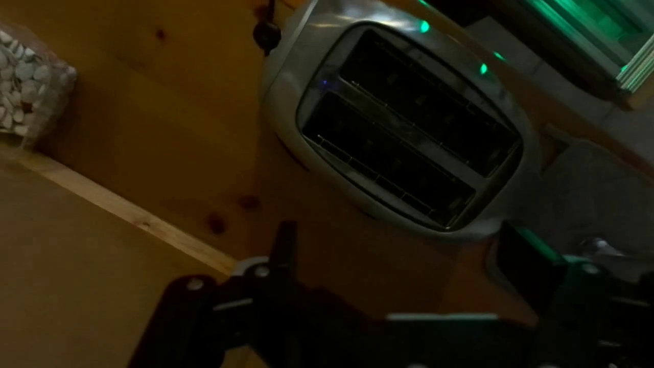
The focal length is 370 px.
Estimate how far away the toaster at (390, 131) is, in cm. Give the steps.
Actual size ≈ 13.9 cm
Endpoints: (344, 194), (457, 42)
Size in pixels = √((457 - 344)² + (194 - 42)²) = 189 px
Depth = focal length × actual size / size in pixels = 370 × 13.9 / 189 = 27.2 cm
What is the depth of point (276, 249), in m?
0.132
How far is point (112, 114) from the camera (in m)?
0.454
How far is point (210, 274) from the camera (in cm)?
44.5
